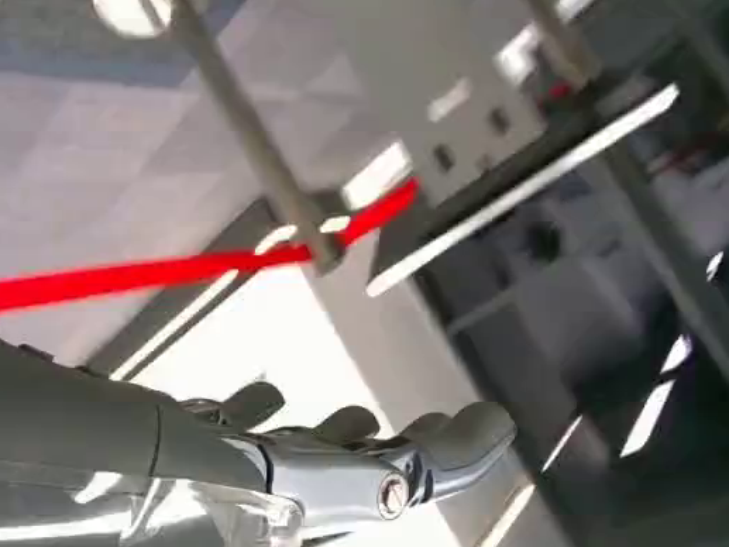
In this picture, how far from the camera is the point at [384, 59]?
Somewhere near 1016 mm.
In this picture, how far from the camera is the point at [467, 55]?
Somewhere near 956 mm.
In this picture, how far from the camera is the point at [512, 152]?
Somewhere near 905 mm.
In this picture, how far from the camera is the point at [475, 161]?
Somewhere near 929 mm.
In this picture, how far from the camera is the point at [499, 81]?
Somewhere near 931 mm.
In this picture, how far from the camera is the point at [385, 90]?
Somewhere near 1009 mm.
